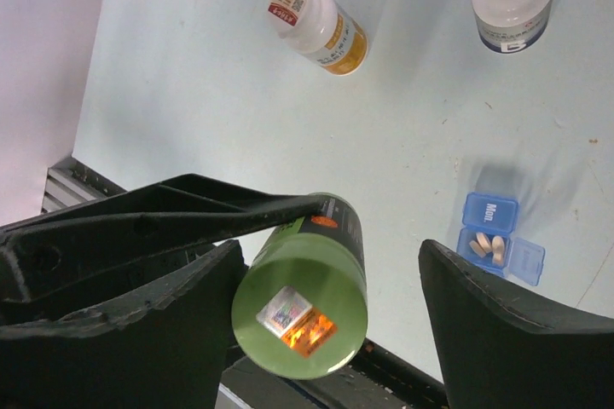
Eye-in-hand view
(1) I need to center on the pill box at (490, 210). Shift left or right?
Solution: Right.
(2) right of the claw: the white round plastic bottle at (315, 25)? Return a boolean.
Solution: False
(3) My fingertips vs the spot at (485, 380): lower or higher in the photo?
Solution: Higher.
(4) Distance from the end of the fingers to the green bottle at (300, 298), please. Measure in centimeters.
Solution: 3.1 centimeters.
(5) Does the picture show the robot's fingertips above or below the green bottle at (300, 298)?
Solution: Above.
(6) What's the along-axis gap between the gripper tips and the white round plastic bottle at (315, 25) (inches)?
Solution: 7.6 inches.
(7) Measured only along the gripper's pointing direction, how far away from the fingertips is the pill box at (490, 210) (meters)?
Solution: 0.098 meters.
